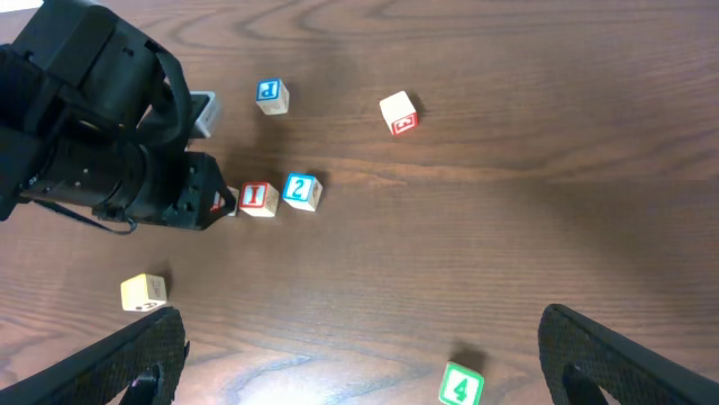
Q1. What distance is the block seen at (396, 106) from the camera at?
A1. 15.5 inches.

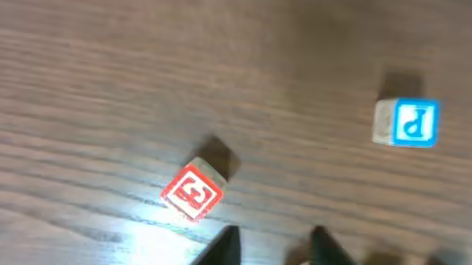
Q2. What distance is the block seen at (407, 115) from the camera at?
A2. 7.2 inches.

